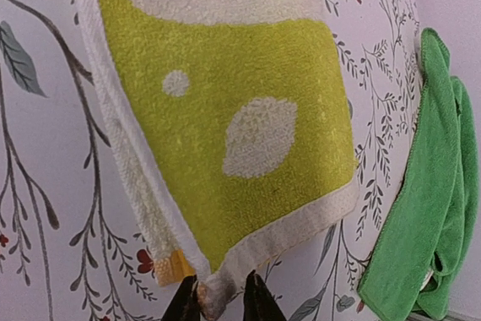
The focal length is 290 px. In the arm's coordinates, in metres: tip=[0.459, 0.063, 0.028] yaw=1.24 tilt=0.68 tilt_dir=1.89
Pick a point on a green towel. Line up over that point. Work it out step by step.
Green towel: at (425, 236)
Where the gripper would land: (210, 277)
Error right in the image ≈ 0.258 m
Error up in the image ≈ -0.062 m (as if seen from straight overhead; perspective puts the point's pixel above the landing spot)
Image right, in the arm's axes = (cos(yaw), sin(yaw)) = (cos(1.24), sin(1.24)) = (0.325, 0.946)
Image up, in the arm's axes = (-sin(yaw), cos(yaw)) = (-0.946, 0.325)
Move = error right × image right + error up × image up = 0.258 × (0.325, 0.946) + (-0.062) × (-0.946, 0.325) = (0.143, 0.224) m
New position = tip + move = (0.459, 0.063) + (0.143, 0.224) = (0.602, 0.287) m
Length of the move = √(0.143² + 0.224²) = 0.266 m
Lined up to begin with (within 0.02 m)? 0.266 ≥ 0.02, so no
